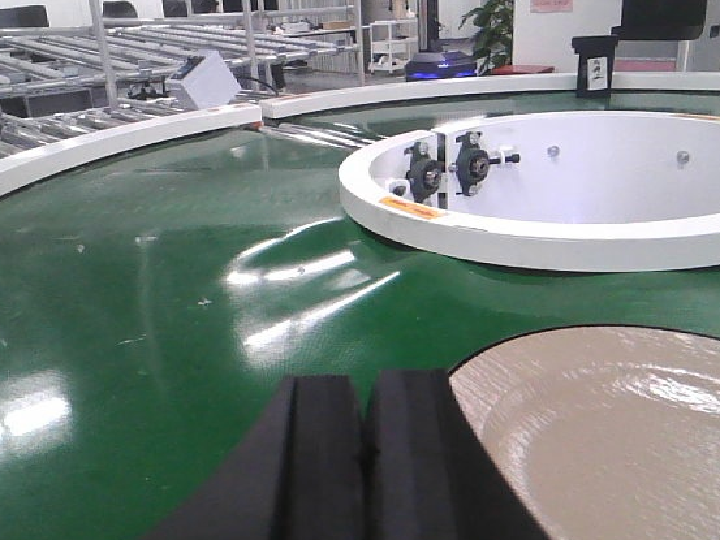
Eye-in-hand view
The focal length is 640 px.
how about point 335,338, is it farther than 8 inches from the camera yes
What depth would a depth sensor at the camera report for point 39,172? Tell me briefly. Estimated at 38.5 inches.
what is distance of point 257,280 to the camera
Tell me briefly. About 23.4 inches.
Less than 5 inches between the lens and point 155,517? no
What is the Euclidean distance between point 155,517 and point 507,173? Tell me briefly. They're about 34.6 inches apart.
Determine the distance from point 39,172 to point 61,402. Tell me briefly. Close to 26.2 inches.
